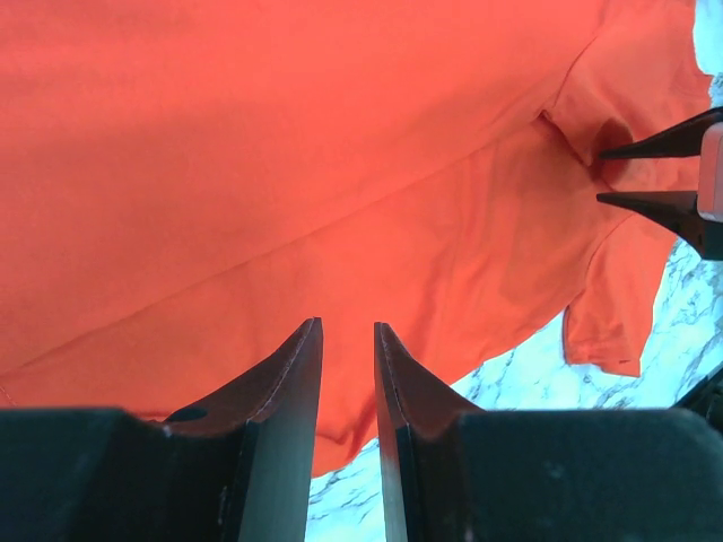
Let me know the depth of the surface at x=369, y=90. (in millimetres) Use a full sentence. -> The range from the camera to the surface at x=369, y=90 is 250 millimetres.
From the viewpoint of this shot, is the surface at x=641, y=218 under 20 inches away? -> yes
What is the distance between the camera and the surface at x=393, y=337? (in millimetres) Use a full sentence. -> In camera coordinates, the surface at x=393, y=337 has a depth of 125 millimetres.
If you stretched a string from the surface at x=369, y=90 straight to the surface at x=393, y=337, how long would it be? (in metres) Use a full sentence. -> The Euclidean distance from the surface at x=369, y=90 to the surface at x=393, y=337 measures 0.174 metres.
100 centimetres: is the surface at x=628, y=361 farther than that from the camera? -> no
